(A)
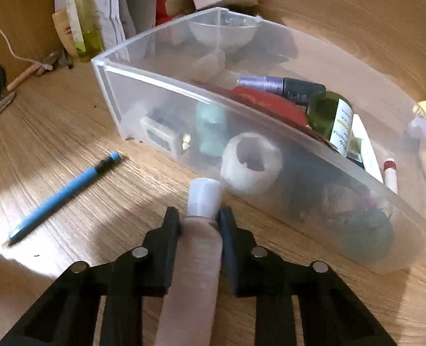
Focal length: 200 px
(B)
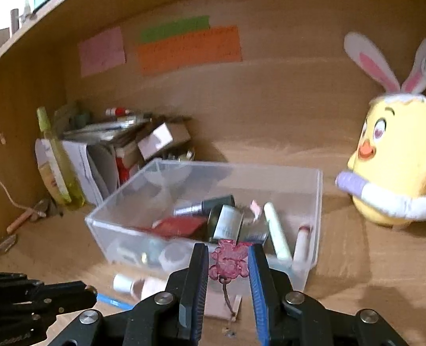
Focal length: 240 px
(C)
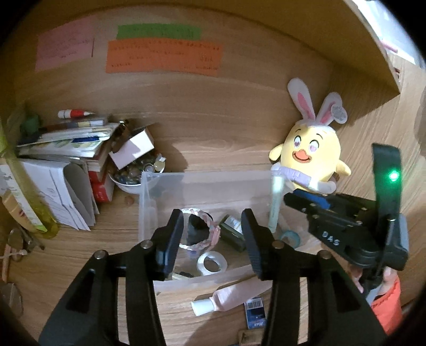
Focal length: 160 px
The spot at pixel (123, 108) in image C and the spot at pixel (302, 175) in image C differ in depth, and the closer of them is the spot at pixel (123, 108) in image C.
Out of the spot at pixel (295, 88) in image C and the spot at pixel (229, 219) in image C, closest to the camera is the spot at pixel (229, 219) in image C.
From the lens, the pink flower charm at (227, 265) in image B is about 11.7 cm away.
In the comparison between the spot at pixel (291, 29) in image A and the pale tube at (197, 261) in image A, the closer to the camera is the pale tube at (197, 261) in image A.
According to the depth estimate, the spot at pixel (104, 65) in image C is 19.2 cm from the camera.
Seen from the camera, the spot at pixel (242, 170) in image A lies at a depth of 11.1 cm.
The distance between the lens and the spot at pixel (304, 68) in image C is 29.2 cm.
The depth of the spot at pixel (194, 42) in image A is 16.8 cm.
